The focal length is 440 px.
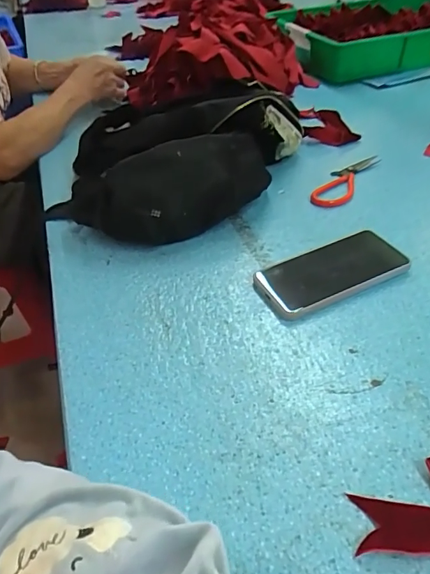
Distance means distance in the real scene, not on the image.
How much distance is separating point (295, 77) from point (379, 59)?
0.556 ft

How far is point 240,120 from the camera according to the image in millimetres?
614

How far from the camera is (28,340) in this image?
1089 millimetres

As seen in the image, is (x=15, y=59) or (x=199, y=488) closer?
(x=199, y=488)

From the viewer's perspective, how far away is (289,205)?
61.1 centimetres

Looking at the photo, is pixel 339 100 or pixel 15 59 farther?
pixel 15 59

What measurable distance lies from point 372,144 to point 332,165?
0.335 feet

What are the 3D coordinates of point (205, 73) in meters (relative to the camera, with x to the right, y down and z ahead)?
(-0.016, -0.379, 0.791)

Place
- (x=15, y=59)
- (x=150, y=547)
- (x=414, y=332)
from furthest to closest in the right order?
1. (x=15, y=59)
2. (x=414, y=332)
3. (x=150, y=547)

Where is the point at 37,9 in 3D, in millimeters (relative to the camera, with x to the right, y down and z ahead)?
(-632, -987, 1583)

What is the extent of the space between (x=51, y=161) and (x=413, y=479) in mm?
717

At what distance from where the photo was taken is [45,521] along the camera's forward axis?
0.254 metres

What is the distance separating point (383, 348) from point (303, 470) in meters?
0.146

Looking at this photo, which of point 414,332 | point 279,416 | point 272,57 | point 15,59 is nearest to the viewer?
point 279,416

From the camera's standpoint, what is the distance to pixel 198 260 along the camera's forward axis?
53.7cm

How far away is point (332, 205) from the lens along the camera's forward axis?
0.599 meters

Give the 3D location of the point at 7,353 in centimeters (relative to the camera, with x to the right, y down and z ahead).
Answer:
(-51.5, 16.4, 110.5)

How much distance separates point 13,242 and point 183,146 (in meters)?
0.526

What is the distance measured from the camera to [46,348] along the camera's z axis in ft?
3.608

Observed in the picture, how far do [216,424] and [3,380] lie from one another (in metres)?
1.112

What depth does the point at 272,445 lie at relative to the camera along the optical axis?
0.356 metres

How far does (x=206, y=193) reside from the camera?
535mm

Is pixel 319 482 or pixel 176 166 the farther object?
pixel 176 166
